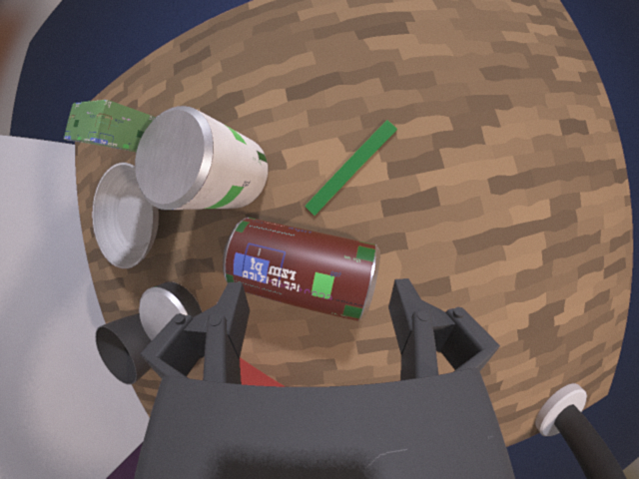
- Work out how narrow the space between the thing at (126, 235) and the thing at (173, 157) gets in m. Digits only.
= 0.06
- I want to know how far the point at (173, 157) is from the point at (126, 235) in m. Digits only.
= 0.22
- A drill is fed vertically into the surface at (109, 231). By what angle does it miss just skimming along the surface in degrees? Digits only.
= 40
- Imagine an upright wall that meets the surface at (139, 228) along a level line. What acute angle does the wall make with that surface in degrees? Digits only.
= 90
